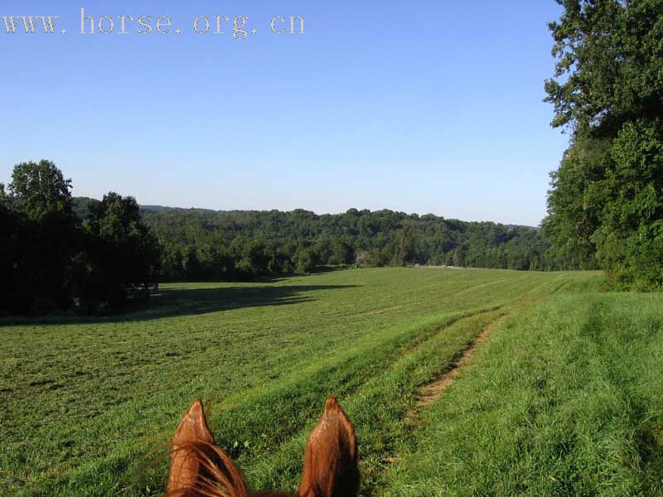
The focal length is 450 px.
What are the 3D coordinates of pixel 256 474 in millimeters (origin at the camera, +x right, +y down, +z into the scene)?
(-782, 2355, 4688)

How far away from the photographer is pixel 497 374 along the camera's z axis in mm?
6980

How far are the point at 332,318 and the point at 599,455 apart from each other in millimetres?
27530

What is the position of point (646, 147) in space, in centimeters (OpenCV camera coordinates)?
(1347, -435, 1925)

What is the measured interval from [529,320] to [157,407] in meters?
9.78

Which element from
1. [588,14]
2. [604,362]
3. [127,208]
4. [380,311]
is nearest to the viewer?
[604,362]

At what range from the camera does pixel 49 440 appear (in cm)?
808

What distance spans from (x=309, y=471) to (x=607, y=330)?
10.2 meters

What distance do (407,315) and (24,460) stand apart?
2652 cm

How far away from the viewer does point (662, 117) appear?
1989 cm

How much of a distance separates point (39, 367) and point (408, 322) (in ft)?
47.9

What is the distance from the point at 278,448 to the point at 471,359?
5.71 metres

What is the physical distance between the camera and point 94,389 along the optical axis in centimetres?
1255

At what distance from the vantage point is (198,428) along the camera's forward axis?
1.09 metres

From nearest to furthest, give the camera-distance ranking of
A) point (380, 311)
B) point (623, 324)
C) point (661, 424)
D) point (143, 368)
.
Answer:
point (661, 424)
point (623, 324)
point (143, 368)
point (380, 311)

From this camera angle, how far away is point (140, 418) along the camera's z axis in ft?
29.8

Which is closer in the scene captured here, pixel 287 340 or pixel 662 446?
pixel 662 446

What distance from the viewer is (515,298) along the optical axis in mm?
36812

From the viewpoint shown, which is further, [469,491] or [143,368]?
[143,368]

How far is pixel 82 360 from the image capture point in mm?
16984

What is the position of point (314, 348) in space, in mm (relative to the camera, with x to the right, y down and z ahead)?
(-622, 3655, 16453)

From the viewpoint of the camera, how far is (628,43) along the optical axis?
58.4 ft

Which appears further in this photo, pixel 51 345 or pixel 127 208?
pixel 127 208
